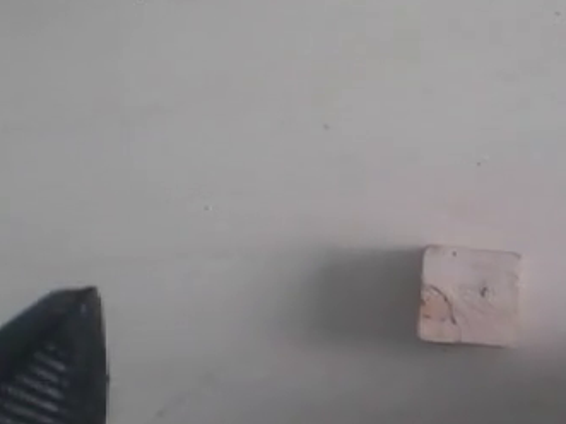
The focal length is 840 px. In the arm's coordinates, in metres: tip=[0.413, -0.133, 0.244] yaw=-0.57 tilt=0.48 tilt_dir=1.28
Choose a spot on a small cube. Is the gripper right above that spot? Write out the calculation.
Small cube: pixel (471, 296)
Going straight down, the gripper lands at: (443, 263)
Error right in the image ≈ 0.011 m
Error up in the image ≈ -0.013 m
Image right, in the arm's axes = (cos(yaw), sin(yaw)) = (cos(-0.57), sin(-0.57)) = (0.842, -0.540)
Image up, in the arm's axes = (-sin(yaw), cos(yaw)) = (0.540, 0.842)
Move = error right × image right + error up × image up = 0.011 × (0.842, -0.540) + (-0.013) × (0.540, 0.842) = (0.002, -0.017) m
Target = tip + move = (0.413, -0.133) + (0.002, -0.017) = (0.415, -0.150) m
Length of the move = √(0.002² + (-0.017)²) = 0.017 m
Lined up (within 0.02 m)? 0.017 < 0.02, so yes
